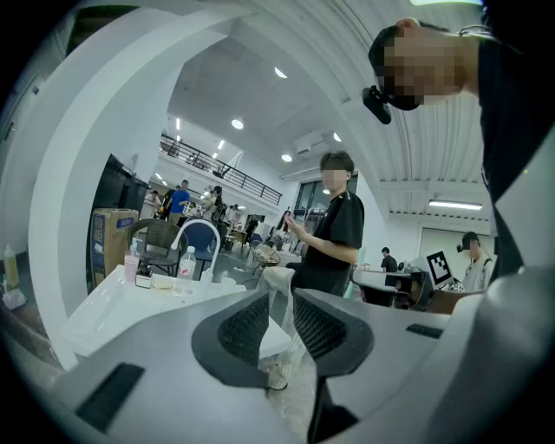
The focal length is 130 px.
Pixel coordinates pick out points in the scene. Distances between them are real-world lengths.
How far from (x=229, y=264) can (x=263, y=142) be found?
6.00m

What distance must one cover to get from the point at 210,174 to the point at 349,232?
6366 millimetres

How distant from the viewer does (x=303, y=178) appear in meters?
6.48

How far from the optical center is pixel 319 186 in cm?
622.1

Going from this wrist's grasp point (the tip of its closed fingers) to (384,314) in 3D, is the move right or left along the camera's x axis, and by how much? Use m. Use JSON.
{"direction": "right", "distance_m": 0.054}

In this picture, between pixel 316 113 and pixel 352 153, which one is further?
pixel 316 113

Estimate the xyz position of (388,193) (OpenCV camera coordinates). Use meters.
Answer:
(2.644, -0.711, 2.560)

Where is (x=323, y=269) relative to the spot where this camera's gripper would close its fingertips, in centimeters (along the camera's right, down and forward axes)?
(22.4, 18.1, 52.0)

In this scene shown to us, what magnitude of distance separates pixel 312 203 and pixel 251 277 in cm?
494.4

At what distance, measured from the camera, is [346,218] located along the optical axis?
585 millimetres

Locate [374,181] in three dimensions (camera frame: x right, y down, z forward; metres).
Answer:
(1.806, -0.791, 2.097)

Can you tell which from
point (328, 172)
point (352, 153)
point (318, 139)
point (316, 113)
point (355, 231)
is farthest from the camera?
point (318, 139)

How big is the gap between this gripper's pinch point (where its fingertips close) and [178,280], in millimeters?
632

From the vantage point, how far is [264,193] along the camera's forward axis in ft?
23.02

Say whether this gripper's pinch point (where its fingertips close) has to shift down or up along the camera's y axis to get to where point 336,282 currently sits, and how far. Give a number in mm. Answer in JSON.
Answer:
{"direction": "down", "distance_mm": 243}

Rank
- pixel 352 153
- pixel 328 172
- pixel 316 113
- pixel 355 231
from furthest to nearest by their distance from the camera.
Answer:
pixel 316 113, pixel 352 153, pixel 328 172, pixel 355 231

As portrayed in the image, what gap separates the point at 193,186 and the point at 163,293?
6.72 m

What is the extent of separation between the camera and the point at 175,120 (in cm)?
429.2

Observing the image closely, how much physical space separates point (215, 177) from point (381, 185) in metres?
6.17

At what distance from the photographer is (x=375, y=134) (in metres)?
1.39

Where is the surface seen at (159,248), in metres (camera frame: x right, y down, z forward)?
(-1.146, 0.241, 0.992)

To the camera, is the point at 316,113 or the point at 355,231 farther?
the point at 316,113

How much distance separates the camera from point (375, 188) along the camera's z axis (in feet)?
7.46

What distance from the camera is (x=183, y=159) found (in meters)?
4.80

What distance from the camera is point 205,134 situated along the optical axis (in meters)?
5.36

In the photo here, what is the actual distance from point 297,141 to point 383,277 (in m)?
6.18

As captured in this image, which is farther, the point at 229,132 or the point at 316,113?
the point at 229,132
